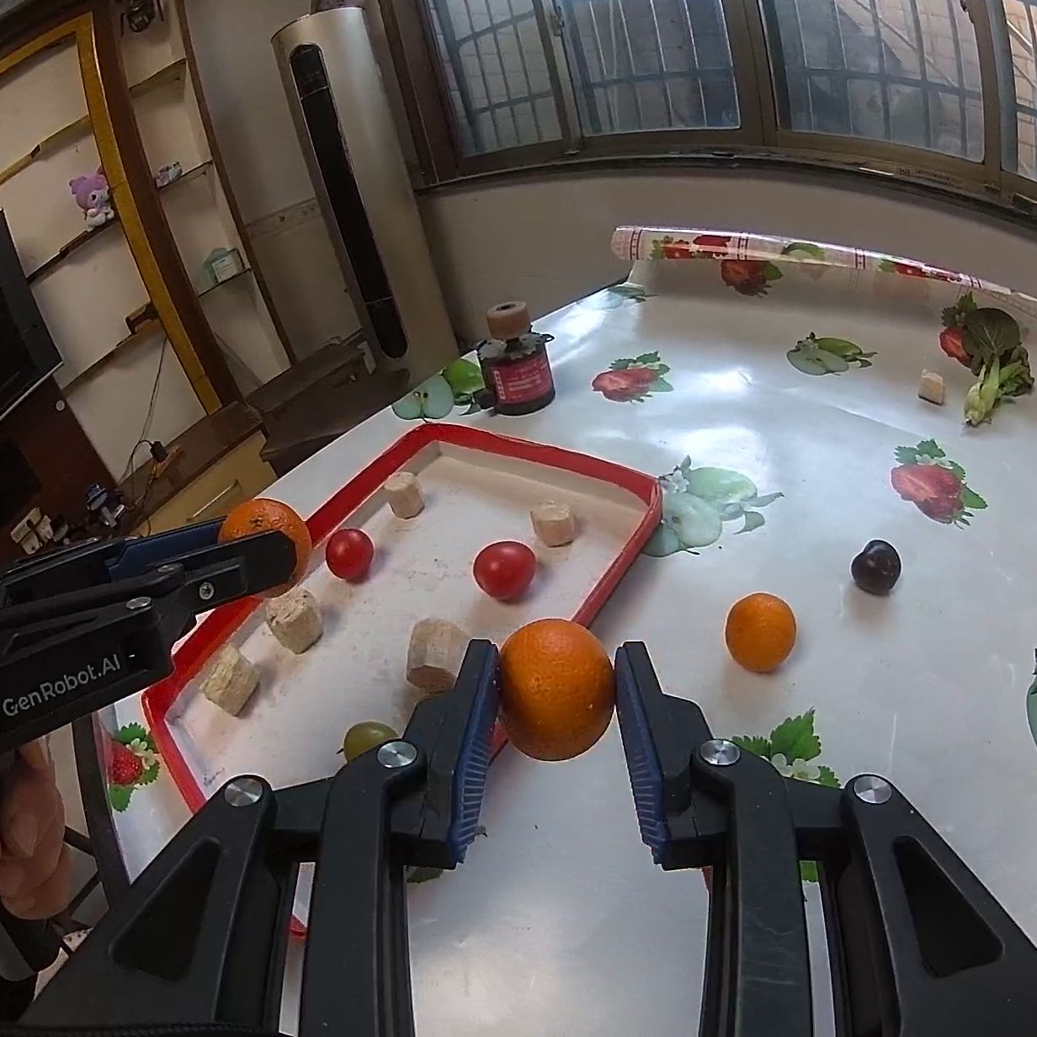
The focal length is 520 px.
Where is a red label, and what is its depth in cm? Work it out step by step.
Location: (518, 381)
Endpoints: (493, 386), (550, 372)
Span in the image = sqrt((550 - 493)^2 + (386 - 372)^2) = 59 px
Actual span: about 4.9 cm
Depth = focal length * actual span / span in the image = 520 * 4.9 / 59 = 43.2 cm
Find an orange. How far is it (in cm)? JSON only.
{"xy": [555, 673], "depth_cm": 11.1}
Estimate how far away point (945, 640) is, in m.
0.208
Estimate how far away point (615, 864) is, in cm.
17.6
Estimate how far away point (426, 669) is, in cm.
23.4
